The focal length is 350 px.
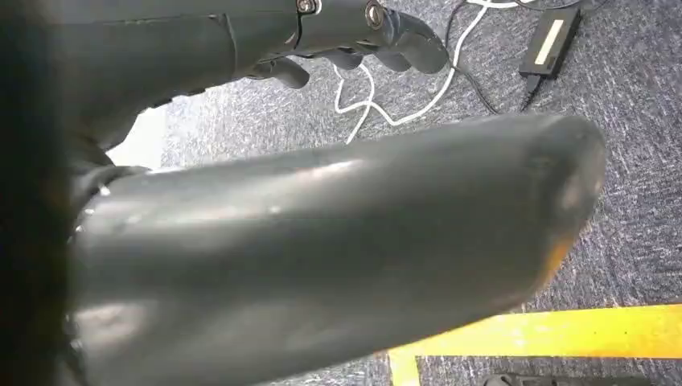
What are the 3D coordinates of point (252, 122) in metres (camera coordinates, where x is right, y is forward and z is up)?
(-0.291, 1.054, 0.221)

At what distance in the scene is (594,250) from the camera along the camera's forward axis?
1.452 ft

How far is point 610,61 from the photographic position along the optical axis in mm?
487

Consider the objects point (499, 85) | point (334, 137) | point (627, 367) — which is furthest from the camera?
point (334, 137)

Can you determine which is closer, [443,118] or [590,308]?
[590,308]

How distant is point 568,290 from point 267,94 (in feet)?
3.011

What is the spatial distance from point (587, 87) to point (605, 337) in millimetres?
344

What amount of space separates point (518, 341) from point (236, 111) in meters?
1.011

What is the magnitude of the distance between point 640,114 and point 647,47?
0.099 metres

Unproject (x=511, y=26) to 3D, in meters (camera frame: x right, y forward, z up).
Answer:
(0.293, 0.608, 0.299)

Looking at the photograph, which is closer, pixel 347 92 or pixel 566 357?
pixel 566 357

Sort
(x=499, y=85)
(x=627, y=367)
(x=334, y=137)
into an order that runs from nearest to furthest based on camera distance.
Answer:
(x=627, y=367), (x=499, y=85), (x=334, y=137)

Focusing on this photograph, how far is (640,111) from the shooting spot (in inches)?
17.69

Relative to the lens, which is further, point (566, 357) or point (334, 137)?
point (334, 137)

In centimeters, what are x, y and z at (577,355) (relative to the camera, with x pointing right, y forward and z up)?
(29.3, 43.3, -20.4)

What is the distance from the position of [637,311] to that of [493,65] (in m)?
0.435

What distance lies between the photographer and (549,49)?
529mm

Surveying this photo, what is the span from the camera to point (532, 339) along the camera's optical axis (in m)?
0.469

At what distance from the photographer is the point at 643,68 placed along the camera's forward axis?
45.9 cm

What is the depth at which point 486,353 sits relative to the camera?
50.0 centimetres

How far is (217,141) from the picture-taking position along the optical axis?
114.6 centimetres

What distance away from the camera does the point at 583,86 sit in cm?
50.1

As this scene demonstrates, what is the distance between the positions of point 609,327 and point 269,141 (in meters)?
0.834
